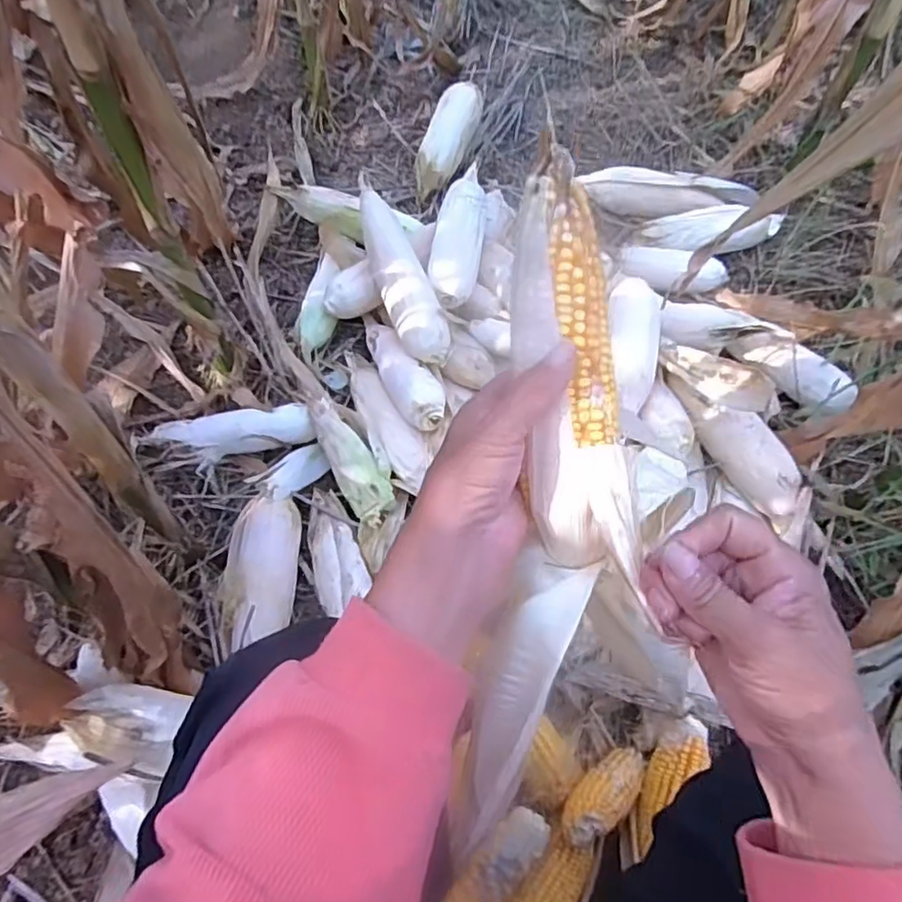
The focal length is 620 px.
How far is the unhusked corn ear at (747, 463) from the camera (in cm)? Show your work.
Opposite edges: (702, 409), (788, 517)
Real size ≈ 15.7 cm
Size in the image = √((788 − 702)² + (517 − 409)²) = 138 px
Distance from the camera = focal length × real size ÷ size in the image = 620 × 15.7 ÷ 138 = 70.5 cm
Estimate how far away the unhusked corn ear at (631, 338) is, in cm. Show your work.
Opposite edges: (634, 277), (634, 415)
Real size ≈ 16.7 cm
Size in the image = 415 − 277 = 138 px
Distance from the camera = focal length × real size ÷ size in the image = 620 × 16.7 ÷ 138 = 75.0 cm
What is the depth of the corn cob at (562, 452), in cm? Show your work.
Opposite edges: (553, 125), (468, 859)
Real size ≈ 39.5 cm
Size in the image = √((553 − 468)² + (859 − 125)²) = 739 px
Distance from the camera = focal length × real size ÷ size in the image = 620 × 39.5 ÷ 739 = 33.1 cm
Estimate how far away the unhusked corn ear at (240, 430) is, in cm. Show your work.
Opposite edges: (144, 442), (308, 412)
Real size ≈ 20.6 cm
Size in the image = √((308 − 144)² + (442 − 412)²) = 167 px
Distance from the camera = focal length × real size ÷ size in the image = 620 × 20.6 ÷ 167 = 76.5 cm
